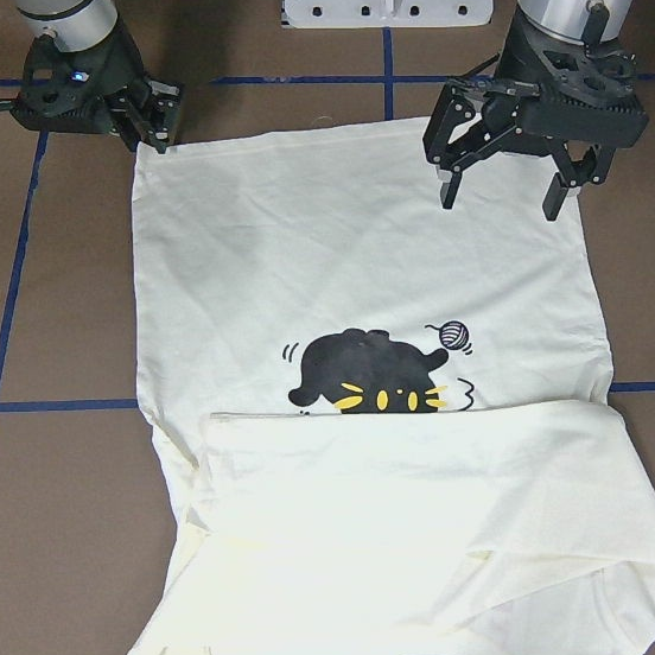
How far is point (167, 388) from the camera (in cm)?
81.9
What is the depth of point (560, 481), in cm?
78.1
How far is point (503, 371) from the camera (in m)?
0.85
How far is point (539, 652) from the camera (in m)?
0.73
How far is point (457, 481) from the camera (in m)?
0.79
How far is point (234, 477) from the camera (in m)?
0.78
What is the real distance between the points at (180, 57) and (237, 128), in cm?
13.0
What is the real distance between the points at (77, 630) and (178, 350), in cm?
27.0
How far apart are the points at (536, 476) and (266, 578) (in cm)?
26.7
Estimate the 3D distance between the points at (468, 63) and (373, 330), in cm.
37.4
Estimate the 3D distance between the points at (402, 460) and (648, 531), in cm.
24.2
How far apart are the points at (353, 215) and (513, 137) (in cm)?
33.6
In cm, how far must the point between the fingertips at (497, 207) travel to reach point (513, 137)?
8.6
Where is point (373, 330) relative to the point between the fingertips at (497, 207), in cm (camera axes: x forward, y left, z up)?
16.4, 12.1, -11.3
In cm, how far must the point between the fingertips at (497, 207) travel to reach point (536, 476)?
26.6
